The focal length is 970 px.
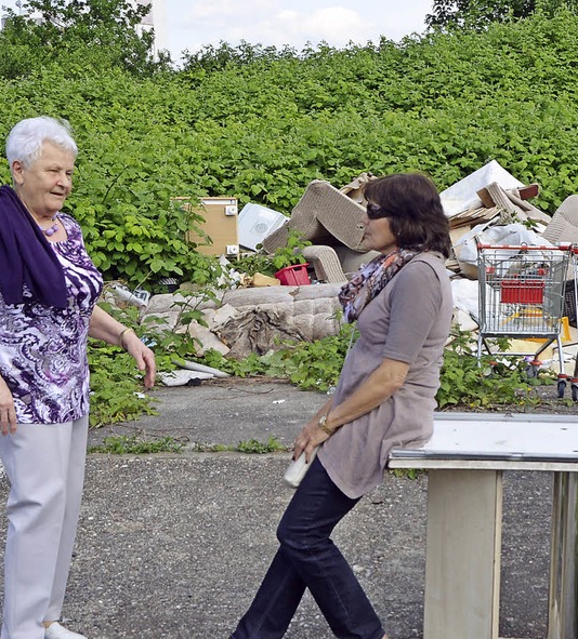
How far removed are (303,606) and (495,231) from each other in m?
6.99

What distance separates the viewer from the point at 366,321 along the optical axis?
3.16 m

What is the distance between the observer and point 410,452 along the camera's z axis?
3025mm

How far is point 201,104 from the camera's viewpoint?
18.7m

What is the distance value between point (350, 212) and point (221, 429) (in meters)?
4.54

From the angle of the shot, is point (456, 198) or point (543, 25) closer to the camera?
point (456, 198)

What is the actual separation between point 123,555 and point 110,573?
211 millimetres

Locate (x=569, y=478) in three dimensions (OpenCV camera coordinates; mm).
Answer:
(932, 528, 3204)

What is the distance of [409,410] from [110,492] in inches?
109

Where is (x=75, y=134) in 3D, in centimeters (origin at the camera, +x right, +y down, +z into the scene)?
(-306, -265, 1407)

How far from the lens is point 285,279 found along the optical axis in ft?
33.6

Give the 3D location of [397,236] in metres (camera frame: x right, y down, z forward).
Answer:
(0.35, -0.27, 3.17)

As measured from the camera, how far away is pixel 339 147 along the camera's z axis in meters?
13.7

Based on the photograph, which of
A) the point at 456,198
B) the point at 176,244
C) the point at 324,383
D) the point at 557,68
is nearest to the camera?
the point at 324,383

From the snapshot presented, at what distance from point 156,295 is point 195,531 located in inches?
202

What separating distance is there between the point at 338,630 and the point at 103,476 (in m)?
2.66

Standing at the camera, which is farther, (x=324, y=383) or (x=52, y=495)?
(x=324, y=383)

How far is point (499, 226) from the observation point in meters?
10.6

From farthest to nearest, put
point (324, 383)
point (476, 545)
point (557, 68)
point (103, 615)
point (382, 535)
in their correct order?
point (557, 68) > point (324, 383) > point (382, 535) > point (103, 615) > point (476, 545)

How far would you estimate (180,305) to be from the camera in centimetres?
928

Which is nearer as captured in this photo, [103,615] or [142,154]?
[103,615]

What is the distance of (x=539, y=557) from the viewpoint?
14.8 ft

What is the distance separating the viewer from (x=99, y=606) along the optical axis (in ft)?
13.3
